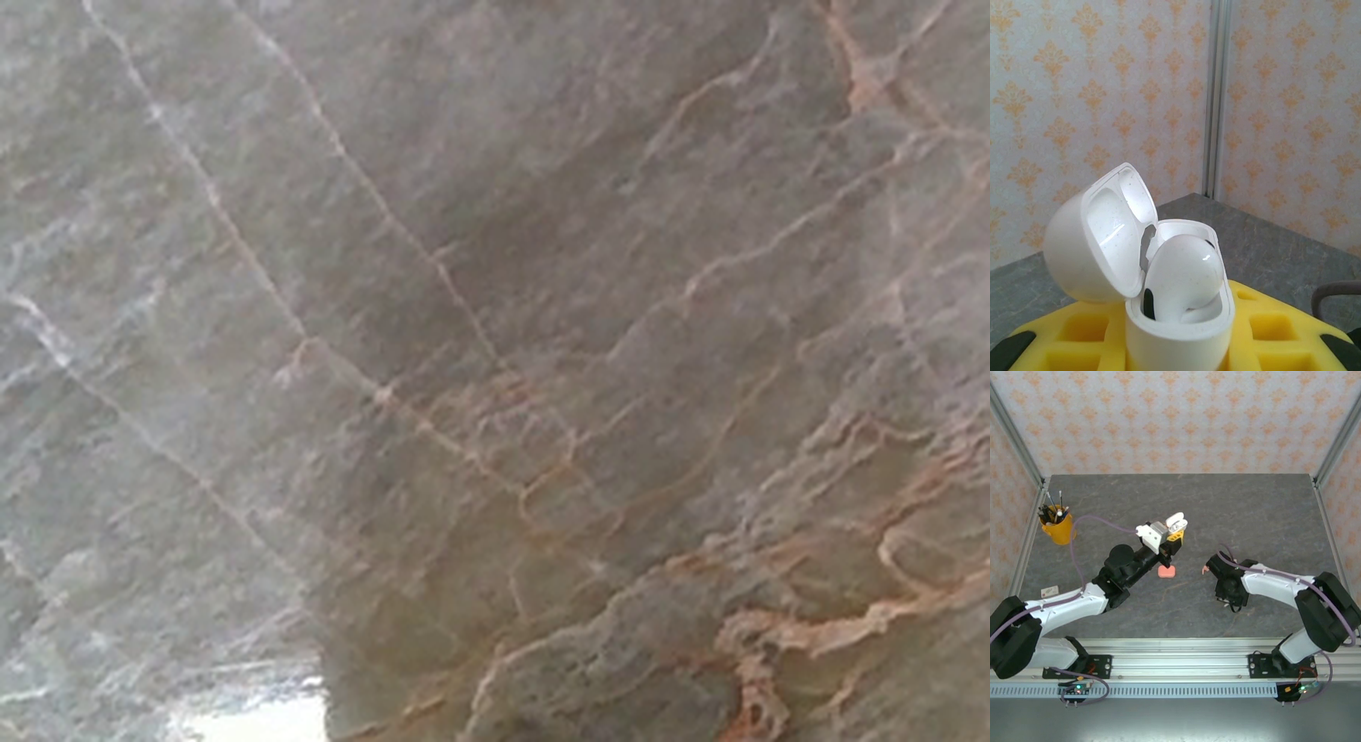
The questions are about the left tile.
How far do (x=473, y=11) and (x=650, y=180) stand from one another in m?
0.016

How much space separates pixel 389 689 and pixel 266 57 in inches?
1.92

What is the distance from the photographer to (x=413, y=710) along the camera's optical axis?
9.3 cm

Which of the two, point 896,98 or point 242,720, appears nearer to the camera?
point 896,98

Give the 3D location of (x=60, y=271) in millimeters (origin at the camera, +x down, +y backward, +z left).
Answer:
(-7, -88, 31)

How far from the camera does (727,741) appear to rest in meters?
0.090

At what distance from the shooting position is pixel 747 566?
85mm

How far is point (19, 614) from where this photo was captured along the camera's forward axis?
0.096 meters

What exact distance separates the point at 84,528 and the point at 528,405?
0.119 ft

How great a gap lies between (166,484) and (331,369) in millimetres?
16

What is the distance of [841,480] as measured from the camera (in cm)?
8.2

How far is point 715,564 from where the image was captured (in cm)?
8.6

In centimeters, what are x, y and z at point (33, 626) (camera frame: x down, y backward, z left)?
(2.0, -9.6, 3.6)

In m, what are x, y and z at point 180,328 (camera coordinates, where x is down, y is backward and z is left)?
(-0.003, -0.088, 0.023)

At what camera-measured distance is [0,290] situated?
8.9cm

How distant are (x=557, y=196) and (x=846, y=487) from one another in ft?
0.098

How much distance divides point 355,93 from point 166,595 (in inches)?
1.65

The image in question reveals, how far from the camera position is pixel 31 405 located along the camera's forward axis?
3.59 inches

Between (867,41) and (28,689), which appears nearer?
(867,41)

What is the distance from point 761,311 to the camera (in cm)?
8.0
